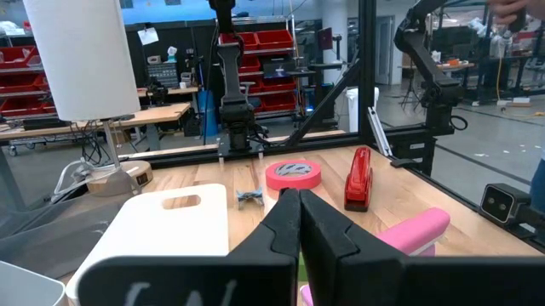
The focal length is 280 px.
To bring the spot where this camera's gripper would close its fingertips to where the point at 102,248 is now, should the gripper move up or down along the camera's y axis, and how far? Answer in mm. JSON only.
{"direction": "down", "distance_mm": 81}

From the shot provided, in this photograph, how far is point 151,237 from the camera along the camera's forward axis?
15.79 inches

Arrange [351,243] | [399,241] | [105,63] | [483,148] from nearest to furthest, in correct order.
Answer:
[351,243] < [399,241] < [105,63] < [483,148]

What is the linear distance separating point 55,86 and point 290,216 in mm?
637

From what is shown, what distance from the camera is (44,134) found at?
1841 millimetres

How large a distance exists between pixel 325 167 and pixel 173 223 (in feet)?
1.203

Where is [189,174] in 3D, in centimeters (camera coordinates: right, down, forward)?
(-20.9, 4.6, 67.6)

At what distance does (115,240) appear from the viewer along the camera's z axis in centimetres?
32.5

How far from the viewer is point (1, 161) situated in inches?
96.11

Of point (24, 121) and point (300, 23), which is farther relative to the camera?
point (300, 23)

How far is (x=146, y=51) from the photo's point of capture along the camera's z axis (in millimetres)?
4230

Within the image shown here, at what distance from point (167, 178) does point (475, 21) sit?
18.943 feet

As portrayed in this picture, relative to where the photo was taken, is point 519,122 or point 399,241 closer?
point 399,241

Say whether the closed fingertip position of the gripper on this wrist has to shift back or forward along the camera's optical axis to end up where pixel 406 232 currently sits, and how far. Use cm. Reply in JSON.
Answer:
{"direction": "forward", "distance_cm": 17.2}

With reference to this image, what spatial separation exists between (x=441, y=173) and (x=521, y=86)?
3808 millimetres

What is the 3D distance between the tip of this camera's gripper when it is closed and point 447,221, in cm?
25.8

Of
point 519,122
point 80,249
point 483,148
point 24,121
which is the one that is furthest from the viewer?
point 519,122

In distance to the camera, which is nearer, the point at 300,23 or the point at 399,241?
the point at 399,241

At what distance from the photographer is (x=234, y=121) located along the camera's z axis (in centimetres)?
73.5

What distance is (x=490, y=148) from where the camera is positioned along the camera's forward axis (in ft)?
9.618

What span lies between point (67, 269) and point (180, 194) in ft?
0.584

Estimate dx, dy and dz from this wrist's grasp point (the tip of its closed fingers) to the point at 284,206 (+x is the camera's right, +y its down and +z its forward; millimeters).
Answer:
(-7, -3, -23)

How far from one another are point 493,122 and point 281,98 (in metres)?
3.024

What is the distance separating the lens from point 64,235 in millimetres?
464

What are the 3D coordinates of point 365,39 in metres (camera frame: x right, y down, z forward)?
(0.230, -0.295, 0.694)

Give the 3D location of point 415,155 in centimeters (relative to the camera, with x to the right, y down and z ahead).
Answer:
(41.3, -0.2, 80.8)

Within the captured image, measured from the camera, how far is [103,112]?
21.62 inches
